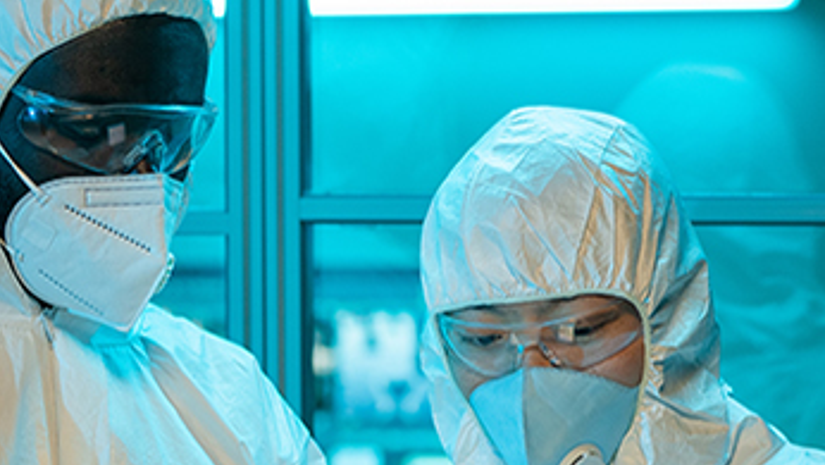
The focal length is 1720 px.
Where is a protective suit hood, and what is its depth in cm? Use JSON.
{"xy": [566, 261], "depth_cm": 117.7}
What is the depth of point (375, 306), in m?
1.83
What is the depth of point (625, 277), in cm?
118.4
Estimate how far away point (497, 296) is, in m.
1.19
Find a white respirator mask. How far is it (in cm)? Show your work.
Pixel: (94, 242)
Edges: (5, 230), (172, 253)
Size in the image = √((172 - 5)² + (253 - 230)²) = 169 px
Physical size ≈ 11.3 cm
Depth = focal length · physical size / size in the image = 1720 · 11.3 / 169 = 115.0 cm
